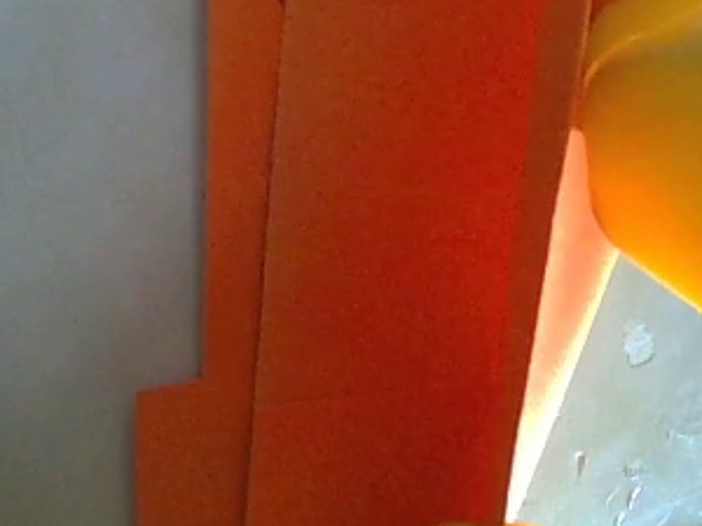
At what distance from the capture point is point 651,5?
0.076 meters

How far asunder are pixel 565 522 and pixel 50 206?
0.076 meters

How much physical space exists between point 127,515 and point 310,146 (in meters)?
0.035

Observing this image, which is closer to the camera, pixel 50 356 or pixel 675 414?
pixel 50 356

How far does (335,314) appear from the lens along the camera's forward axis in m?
0.087

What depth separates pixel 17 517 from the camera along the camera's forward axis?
72mm

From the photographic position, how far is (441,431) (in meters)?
0.093

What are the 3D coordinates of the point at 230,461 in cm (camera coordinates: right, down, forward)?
(-1.0, 1.7, 8.2)

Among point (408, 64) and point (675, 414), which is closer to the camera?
point (408, 64)

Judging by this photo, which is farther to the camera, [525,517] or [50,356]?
[525,517]

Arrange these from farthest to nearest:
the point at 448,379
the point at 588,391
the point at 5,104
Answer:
the point at 588,391
the point at 448,379
the point at 5,104

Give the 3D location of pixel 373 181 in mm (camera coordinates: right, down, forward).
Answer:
(2, -8, 88)

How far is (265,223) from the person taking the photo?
0.275 ft

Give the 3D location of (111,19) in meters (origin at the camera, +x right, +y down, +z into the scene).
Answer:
(-0.019, -0.019, 0.075)

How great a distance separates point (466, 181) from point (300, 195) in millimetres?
18

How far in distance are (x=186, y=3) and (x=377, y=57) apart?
1.8 cm

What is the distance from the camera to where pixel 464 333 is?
0.308ft

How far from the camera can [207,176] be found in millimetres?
81

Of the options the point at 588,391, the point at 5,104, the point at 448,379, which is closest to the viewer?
the point at 5,104

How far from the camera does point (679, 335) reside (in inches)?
5.26

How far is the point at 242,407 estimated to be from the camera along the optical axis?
0.083 meters

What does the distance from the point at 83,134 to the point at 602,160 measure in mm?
41
